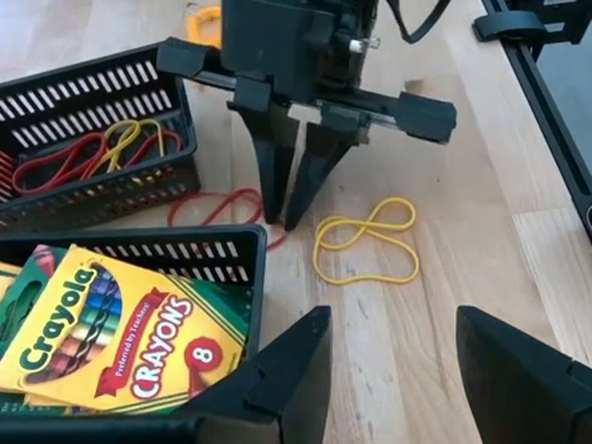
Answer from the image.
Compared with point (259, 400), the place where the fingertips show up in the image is higher.
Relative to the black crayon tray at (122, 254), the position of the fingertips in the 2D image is lower.
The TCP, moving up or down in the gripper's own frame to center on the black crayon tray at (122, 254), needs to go 1.2 inches down.
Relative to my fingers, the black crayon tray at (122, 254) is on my left.
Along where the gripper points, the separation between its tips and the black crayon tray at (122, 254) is 4.9 inches.
